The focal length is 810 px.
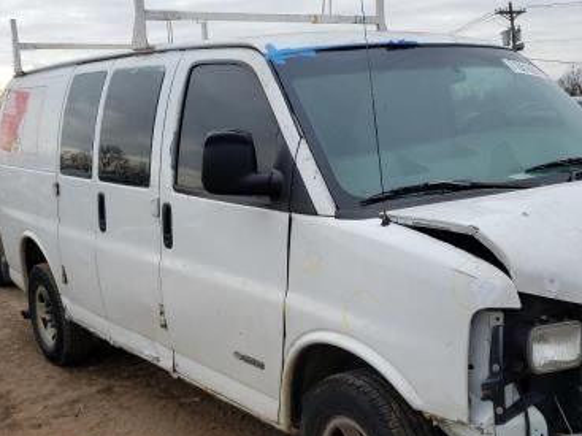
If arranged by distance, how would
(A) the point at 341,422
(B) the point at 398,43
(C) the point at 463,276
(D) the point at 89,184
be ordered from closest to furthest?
(C) the point at 463,276, (A) the point at 341,422, (B) the point at 398,43, (D) the point at 89,184

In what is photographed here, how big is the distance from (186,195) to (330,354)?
1197 mm

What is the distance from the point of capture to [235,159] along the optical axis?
334 centimetres

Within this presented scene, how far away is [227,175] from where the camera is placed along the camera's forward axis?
335 centimetres

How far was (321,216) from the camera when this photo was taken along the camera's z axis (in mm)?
3258

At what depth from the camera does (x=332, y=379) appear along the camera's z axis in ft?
10.6

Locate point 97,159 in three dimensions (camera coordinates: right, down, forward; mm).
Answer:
(-1175, -352, 5080)

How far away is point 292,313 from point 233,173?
64 centimetres

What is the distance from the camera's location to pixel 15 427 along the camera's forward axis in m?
5.26

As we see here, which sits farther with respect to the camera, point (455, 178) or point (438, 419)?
point (455, 178)

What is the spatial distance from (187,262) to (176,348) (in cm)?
55

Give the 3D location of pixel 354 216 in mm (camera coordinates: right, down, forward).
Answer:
(250, -6, 3165)

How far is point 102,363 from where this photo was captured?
6.43 metres

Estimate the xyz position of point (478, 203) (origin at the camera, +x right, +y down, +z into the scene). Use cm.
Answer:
(72, -6, 306)

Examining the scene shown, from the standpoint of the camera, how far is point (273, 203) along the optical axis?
3513 mm

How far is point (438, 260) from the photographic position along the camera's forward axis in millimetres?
2716

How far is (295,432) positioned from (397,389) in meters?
0.95

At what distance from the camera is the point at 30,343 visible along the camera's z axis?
7274 mm

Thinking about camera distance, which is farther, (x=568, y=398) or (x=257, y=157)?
(x=257, y=157)

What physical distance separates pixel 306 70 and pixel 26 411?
329 cm

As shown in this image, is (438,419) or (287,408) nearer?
(438,419)

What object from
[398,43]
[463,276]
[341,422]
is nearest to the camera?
[463,276]

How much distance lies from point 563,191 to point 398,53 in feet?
3.82
